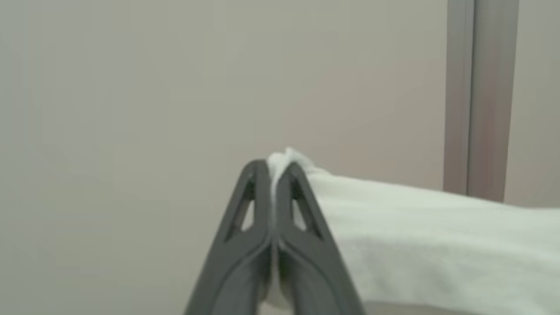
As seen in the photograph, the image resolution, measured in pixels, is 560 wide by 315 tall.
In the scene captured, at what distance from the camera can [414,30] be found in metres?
0.38

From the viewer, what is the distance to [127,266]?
0.37m

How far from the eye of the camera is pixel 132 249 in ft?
1.20

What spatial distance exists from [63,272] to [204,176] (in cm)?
14.0

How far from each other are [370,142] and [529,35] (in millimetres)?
180

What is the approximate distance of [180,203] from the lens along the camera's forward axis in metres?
0.36

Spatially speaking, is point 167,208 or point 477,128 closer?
point 167,208

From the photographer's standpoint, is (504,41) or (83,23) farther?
(504,41)

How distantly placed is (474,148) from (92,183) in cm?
34.9

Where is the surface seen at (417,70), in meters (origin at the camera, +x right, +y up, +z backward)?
(0.127, 0.081, -0.395)

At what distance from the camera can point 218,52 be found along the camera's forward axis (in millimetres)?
337

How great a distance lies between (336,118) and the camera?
380 mm

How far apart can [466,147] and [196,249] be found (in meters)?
0.28

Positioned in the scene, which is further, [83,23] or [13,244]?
[13,244]

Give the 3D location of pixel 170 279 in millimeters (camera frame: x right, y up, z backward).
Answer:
(-97, -107, -384)

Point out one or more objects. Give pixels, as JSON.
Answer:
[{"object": "metal post", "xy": [481, 0]}]

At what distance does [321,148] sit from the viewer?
1.261 feet

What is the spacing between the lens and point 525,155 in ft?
1.40
